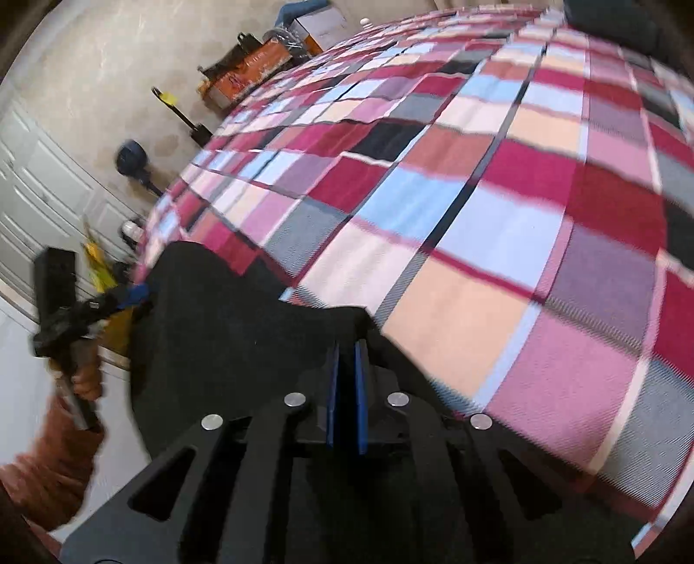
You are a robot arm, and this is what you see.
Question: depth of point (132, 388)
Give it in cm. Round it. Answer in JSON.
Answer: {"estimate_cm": 22}

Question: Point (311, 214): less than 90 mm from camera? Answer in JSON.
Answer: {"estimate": false}

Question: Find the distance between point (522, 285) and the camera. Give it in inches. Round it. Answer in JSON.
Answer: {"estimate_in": 4}

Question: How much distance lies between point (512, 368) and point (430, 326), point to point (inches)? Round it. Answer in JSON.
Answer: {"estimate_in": 2}

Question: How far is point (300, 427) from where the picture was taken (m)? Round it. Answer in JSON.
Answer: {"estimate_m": 0.07}

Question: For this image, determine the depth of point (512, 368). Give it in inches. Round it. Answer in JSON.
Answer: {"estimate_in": 4}

